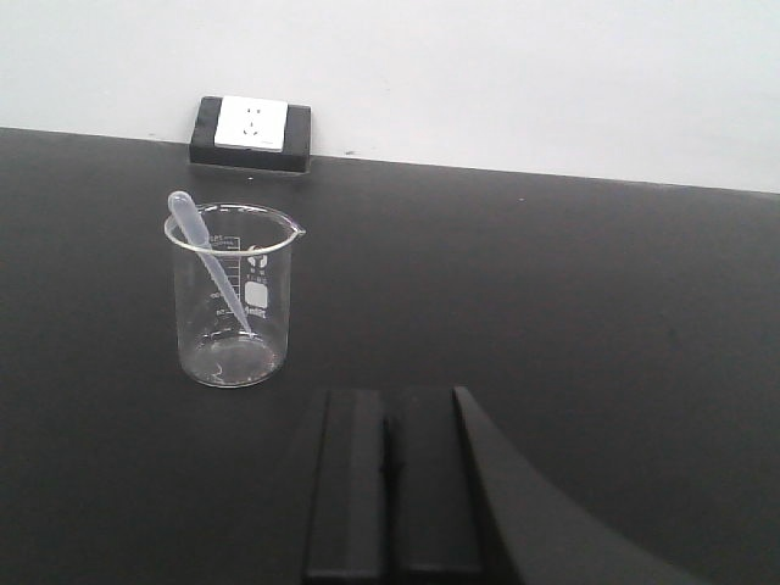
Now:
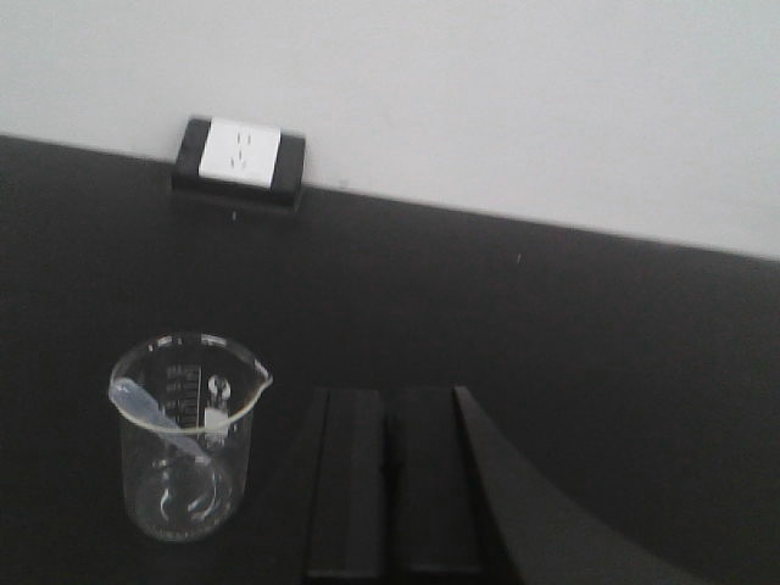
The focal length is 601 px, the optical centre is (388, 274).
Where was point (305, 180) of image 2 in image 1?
[313, 150]
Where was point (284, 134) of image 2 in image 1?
[291, 106]
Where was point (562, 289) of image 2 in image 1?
[566, 218]
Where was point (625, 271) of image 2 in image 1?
[625, 205]
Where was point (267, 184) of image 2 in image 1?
[278, 149]
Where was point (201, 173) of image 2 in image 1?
[217, 141]
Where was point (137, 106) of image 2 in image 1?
[152, 92]
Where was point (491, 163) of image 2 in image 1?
[488, 120]
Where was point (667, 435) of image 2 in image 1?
[677, 314]
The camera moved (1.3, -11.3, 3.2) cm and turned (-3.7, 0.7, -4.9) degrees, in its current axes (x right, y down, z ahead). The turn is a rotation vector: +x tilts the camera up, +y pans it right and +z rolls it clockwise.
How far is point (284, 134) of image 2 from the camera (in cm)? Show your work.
In image 1: (291, 106)
Lens distortion: small
With the camera's turn undone = (291, 106) rotated by (3.7, -0.7, 4.9) degrees = (298, 55)
Shift in y = 55 − 134 = -79 px
Pixels from centre = 55 − 274 = -219 px
Depth = (focal length × move down − pixels from centre × move ahead) / shift = (601 × (-11.3) − (-219) × 3.2) / (-79) = (-6791.3 − (-700.8)) / (-79) = -6090.5 / (-79) = 77.1 cm
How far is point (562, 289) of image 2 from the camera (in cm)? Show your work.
In image 1: (566, 218)
Lens distortion: small
With the camera's turn undone = (566, 218) rotated by (3.7, -0.7, 4.9) degrees = (565, 194)
Shift in y = 194 − 289 = -95 px
Pixels from centre = 194 − 274 = -80 px
Depth = (focal length × move down − pixels from centre × move ahead) / shift = (601 × (-11.3) − (-80) × 3.2) / (-95) = (-6791.3 − (-256)) / (-95) = -6535.3 / (-95) = 68.8 cm
